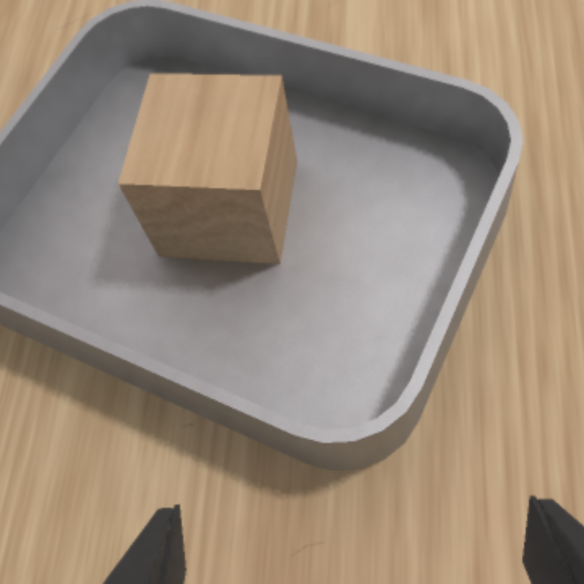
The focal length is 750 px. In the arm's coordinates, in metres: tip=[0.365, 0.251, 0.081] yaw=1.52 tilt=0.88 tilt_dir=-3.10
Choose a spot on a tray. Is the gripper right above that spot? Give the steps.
Tray: at (242, 322)
Going straight down, the gripper lands at: (365, 572)
Error right in the picture ≈ -0.029 m
Error up in the picture ≈ 0.068 m
Picture right, in the arm's axes = (cos(yaw), sin(yaw)) = (cos(1.52), sin(1.52)) = (0.051, 0.999)
Picture up, in the arm's axes = (-sin(yaw), cos(yaw)) = (-0.999, 0.051)
Move = error right * picture right + error up * picture up = -0.029 * (0.051, 0.999) + 0.068 * (-0.999, 0.051) = (-0.069, -0.026) m
New position = tip + move = (0.365, 0.251) + (-0.069, -0.026) = (0.296, 0.225) m
Distance to move = sqrt((-0.069)^2 + (-0.026)^2) = 0.074 m
Lined up (within 0.02 m)? 0.074 >= 0.02, so no
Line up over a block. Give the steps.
Block: at (213, 166)
Going straight down, the gripper lands at: (365, 572)
Error right in the picture ≈ -0.030 m
Error up in the picture ≈ 0.094 m
Picture right, in the arm's axes = (cos(yaw), sin(yaw)) = (cos(1.52), sin(1.52)) = (0.051, 0.999)
Picture up, in the arm's axes = (-sin(yaw), cos(yaw)) = (-0.999, 0.051)
Move = error right * picture right + error up * picture up = -0.030 * (0.051, 0.999) + 0.094 * (-0.999, 0.051) = (-0.095, -0.025) m
New position = tip + move = (0.365, 0.251) + (-0.095, -0.025) = (0.270, 0.226) m
Distance to move = sqrt((-0.095)^2 + (-0.025)^2) = 0.098 m
Lined up to begin with (within 0.02 m)? 0.098 >= 0.02, so no
